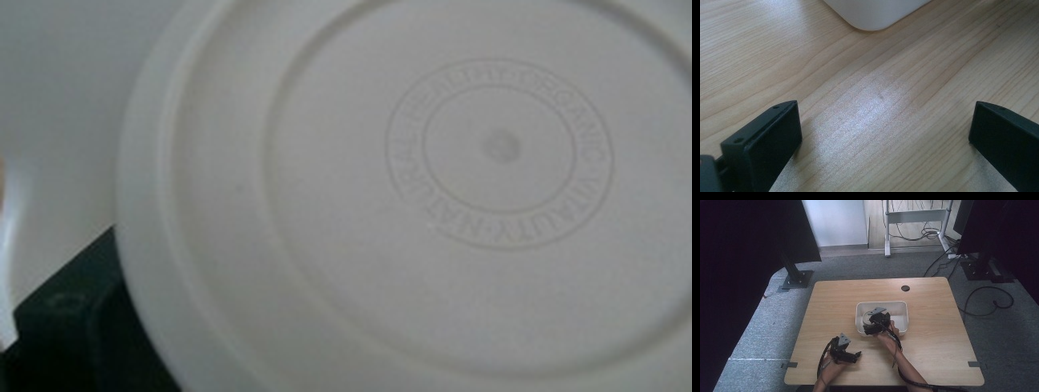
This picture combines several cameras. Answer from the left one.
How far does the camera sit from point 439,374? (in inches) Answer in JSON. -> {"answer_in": 2.4}
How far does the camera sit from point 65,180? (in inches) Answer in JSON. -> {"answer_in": 4.2}
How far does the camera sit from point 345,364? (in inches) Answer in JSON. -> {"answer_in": 2.5}
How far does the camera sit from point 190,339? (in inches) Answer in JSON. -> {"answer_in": 2.5}
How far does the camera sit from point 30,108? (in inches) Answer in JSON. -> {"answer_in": 3.8}
